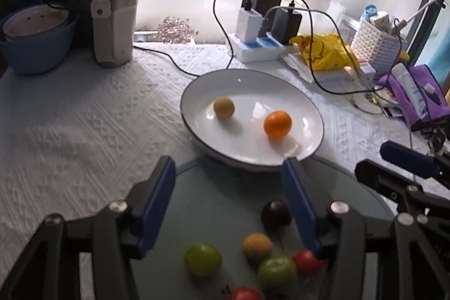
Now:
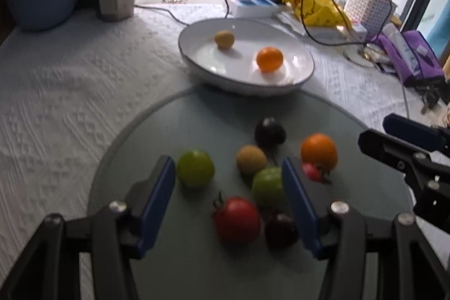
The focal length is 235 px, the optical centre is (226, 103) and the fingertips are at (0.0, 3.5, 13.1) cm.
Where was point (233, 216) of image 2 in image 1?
out of view
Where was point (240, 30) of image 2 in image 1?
[246, 83]
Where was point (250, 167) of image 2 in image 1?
[256, 256]
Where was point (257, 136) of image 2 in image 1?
[263, 218]
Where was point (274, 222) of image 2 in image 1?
out of view
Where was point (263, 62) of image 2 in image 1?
[271, 129]
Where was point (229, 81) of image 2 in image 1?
[235, 161]
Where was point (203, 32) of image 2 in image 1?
[206, 89]
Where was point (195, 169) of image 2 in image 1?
[202, 262]
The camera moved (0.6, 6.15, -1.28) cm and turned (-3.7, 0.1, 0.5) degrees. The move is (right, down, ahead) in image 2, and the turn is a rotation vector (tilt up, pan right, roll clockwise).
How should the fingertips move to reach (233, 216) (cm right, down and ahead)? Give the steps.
In image 1: out of view, so can't triangulate
Depth by eye ≈ 13.6 cm
Right of the camera ≈ 0.4 cm
Down from the camera ≈ 7.1 cm
From the fingertips = (right, down, depth) − fingertips = (0.4, 7.1, 13.6) − (0.0, 3.5, 13.1) = (0.4, 3.6, 0.5) cm
Between the fingers? no
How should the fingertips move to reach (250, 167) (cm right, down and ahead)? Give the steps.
In image 1: (256, 256)
Lens distortion: too large to triangulate
Depth by eye ≈ 17.7 cm
Right of the camera = (x − centre x) × depth ÷ focal length = (250 − 226) × 17.7 ÷ 235 = 1.8 cm
Down from the camera = (y − centre y) × depth ÷ focal length = (167 − 103) × 17.7 ÷ 235 = 4.8 cm
From the fingertips = (right, down, depth) − fingertips = (1.8, 4.8, 17.7) − (0.0, 3.5, 13.1) = (1.8, 1.3, 4.6) cm
Between the fingers? no
